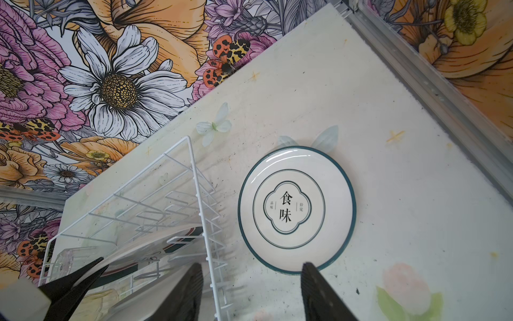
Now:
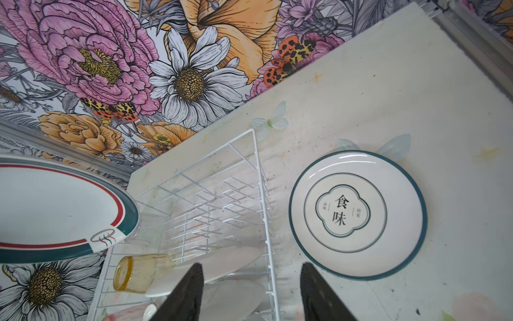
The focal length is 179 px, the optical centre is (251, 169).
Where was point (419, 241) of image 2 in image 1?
[352, 225]
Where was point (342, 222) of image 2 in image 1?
[288, 219]
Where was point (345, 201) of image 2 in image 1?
[289, 197]
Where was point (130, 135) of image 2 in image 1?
[53, 156]
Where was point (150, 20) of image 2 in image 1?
[48, 18]
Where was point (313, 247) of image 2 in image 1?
[264, 249]
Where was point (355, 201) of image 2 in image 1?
[297, 196]
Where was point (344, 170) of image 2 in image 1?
[285, 167]
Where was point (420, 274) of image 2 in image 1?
[357, 256]
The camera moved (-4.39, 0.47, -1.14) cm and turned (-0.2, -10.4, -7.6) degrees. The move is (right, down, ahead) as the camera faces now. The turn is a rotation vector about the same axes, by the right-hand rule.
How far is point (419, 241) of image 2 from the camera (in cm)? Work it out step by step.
In image 1: (352, 225)
Lens distortion: small
Corrected for the turn = (352, 225) rotated by (0.2, 10.4, 7.6) degrees = (390, 248)
Shift in x = 390 - 419 = -29 px
Pixels from centre = 390 - 251 = 139 px
Depth = (focal length * move right - pixels from centre * move ahead) / shift = (179 * (-4.39) - 139 * (-1.14)) / (-29) = (-785.81 - (-158.46)) / (-29) = -627.35 / (-29) = 21.6 cm
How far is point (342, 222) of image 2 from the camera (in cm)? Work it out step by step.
In image 1: (288, 219)
Lens distortion: small
Corrected for the turn = (288, 219) rotated by (0.2, 10.4, 7.6) degrees = (316, 228)
Shift in x = 316 - 342 = -26 px
Pixels from centre = 316 - 251 = 65 px
Depth = (focal length * move right - pixels from centre * move ahead) / shift = (179 * (-4.39) - 65 * (-1.14)) / (-26) = (-785.81 - (-74.1)) / (-26) = -711.71 / (-26) = 27.4 cm
